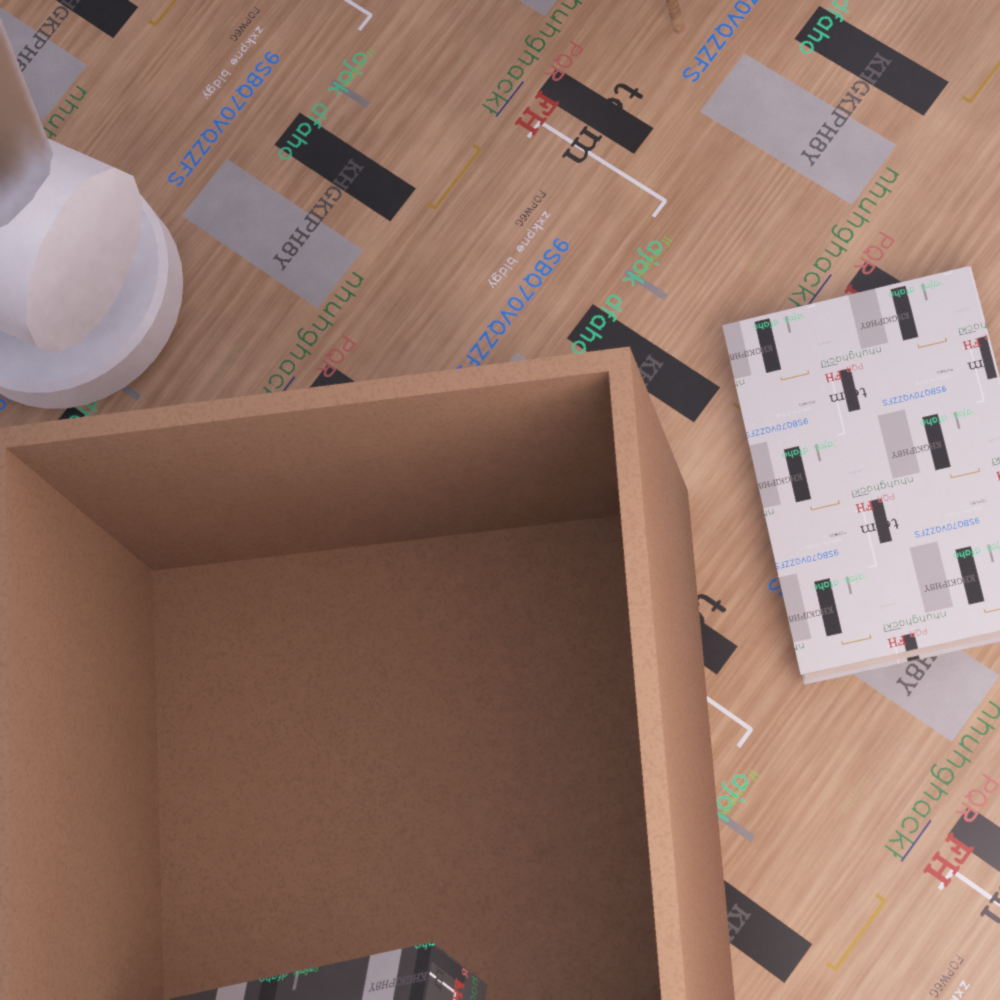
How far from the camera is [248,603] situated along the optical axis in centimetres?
138.4

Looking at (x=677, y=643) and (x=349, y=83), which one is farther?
(x=349, y=83)

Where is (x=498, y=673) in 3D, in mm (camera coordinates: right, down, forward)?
(-1, 90, 1348)

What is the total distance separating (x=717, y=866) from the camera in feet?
4.177

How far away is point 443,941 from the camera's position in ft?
4.308

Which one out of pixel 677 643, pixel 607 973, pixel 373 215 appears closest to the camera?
pixel 677 643

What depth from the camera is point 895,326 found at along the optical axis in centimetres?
134.0

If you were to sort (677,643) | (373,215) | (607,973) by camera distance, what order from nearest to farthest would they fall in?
1. (677,643)
2. (607,973)
3. (373,215)

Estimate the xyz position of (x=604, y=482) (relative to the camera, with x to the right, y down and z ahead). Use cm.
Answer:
(5.2, -0.9, 130.5)

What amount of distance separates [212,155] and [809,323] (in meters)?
0.358

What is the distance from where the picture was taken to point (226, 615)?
4.543ft

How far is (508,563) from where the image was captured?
1.364 m

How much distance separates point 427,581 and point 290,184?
0.247 m

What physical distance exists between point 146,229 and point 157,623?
216mm

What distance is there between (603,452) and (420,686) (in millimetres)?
177

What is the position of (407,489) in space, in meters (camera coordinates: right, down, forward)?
(-0.046, -0.005, 1.294)

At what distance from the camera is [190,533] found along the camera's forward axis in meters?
1.340

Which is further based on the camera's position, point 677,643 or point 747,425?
point 747,425

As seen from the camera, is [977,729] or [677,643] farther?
[977,729]

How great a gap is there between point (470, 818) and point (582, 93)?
40.5 cm

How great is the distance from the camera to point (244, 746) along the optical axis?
1.362 meters

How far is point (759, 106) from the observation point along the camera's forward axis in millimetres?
1415

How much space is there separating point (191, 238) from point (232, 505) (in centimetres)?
21.9
